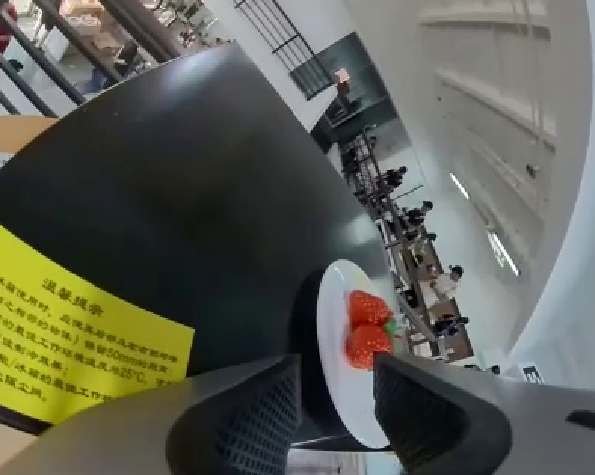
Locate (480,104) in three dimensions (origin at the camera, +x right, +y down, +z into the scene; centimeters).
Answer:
(302.4, -234.5, 282.6)

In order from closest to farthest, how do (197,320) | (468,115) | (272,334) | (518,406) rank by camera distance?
(518,406), (197,320), (272,334), (468,115)

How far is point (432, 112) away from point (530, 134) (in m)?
2.48

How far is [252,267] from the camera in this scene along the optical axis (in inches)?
6.32

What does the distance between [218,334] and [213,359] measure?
0.047 feet

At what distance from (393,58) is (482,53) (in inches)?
70.98

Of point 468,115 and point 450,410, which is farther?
point 468,115

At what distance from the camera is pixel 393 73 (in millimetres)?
3780

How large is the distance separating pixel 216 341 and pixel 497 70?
4.21 meters

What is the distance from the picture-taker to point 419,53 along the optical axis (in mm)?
3287

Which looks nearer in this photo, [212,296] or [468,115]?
[212,296]

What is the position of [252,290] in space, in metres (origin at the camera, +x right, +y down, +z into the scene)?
(-0.030, 0.035, 0.152)

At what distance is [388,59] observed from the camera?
3608 mm

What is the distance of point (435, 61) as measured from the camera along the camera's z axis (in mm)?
3270

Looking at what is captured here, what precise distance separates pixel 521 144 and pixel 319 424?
4148 millimetres

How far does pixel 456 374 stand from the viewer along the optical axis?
55mm

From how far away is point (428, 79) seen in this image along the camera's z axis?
11.802ft

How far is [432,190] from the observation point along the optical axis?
4708mm

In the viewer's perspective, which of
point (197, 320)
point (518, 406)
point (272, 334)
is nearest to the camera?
point (518, 406)

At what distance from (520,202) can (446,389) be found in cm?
471.7

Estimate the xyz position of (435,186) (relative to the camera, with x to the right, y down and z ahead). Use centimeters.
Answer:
(321.3, -125.2, 470.9)

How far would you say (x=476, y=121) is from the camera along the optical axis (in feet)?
10.41

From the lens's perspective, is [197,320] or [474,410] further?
[197,320]
